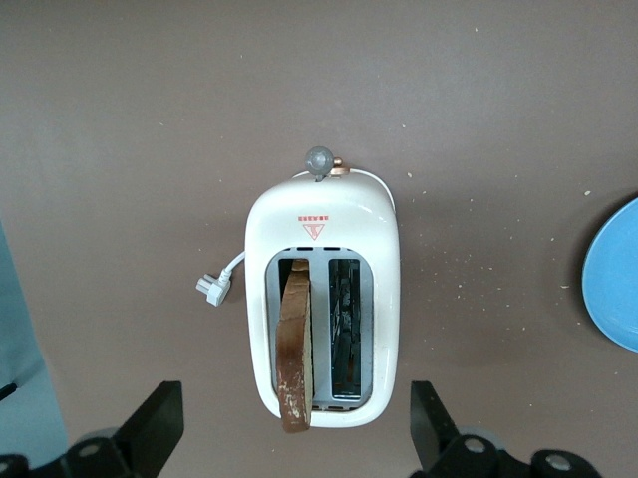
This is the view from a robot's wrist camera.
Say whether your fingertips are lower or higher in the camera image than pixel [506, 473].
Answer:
Higher.
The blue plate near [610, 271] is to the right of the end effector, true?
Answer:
Yes.
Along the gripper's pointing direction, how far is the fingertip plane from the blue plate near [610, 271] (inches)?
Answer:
~10.7 inches.
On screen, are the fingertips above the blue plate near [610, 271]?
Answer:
No.
